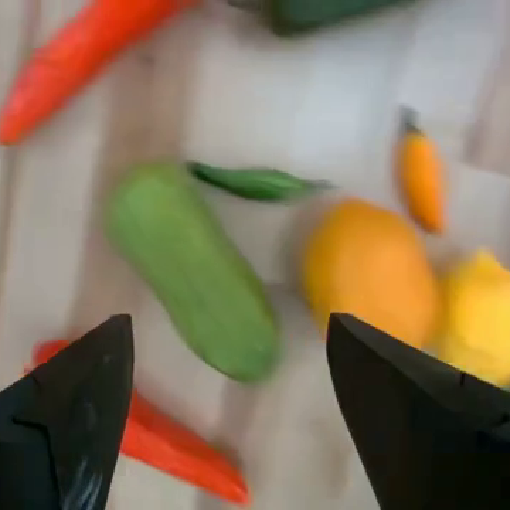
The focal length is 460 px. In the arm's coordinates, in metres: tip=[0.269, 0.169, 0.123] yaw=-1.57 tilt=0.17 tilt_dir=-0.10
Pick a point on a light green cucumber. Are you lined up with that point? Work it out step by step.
Light green cucumber: at (190, 269)
Where the gripper would land: (210, 260)
Offset right in the picture ≈ -0.008 m
Offset up in the picture ≈ -0.003 m
Picture right, in the arm's axes = (cos(yaw), sin(yaw)) = (cos(-1.57), sin(-1.57)) = (0.001, -1.000)
Picture up, in the arm's axes = (-sin(yaw), cos(yaw)) = (1.000, 0.001)
Move = offset right × picture right + offset up × picture up = -0.008 × (0.001, -1.000) + (-0.003) × (1.000, 0.001) = (-0.003, 0.008) m
New position = tip + move = (0.269, 0.169) + (-0.003, 0.008) = (0.266, 0.177) m
Length of the move = √((-0.003)² + 0.008²) = 0.009 m
Lined up (within 0.02 m)? 0.009 < 0.02, so yes
